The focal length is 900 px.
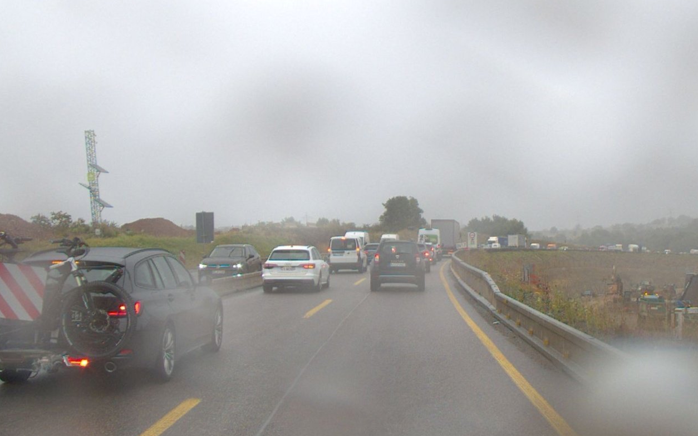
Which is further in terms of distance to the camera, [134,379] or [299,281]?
[299,281]

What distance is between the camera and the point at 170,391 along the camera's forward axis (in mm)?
8774

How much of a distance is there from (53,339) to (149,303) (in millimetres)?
915

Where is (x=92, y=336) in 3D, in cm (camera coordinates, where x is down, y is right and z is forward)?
(106, -240, 859)

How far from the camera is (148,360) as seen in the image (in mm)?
8726

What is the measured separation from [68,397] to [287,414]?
1.97 m

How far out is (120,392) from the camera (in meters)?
8.60

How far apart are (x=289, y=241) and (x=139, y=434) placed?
18787mm

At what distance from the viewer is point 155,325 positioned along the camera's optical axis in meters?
8.84

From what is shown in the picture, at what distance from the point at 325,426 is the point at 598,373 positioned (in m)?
2.95

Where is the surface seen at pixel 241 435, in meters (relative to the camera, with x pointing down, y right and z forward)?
(1.71, -0.88, 7.44)

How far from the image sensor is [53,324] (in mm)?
8292

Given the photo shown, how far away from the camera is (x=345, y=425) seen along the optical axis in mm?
7756

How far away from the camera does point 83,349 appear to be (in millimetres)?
8352

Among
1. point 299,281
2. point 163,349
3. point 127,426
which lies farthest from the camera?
point 299,281

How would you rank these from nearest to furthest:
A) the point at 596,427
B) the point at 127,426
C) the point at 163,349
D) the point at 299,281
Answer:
the point at 596,427, the point at 127,426, the point at 163,349, the point at 299,281

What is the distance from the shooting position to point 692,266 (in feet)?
24.7

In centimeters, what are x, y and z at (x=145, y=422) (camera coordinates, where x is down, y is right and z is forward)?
(182, -189, 845)

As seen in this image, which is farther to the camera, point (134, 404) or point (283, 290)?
point (283, 290)

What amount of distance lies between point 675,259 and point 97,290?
521 centimetres

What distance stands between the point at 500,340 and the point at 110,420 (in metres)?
8.41

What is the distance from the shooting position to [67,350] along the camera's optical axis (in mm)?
8157

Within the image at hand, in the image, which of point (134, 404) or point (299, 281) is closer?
point (134, 404)
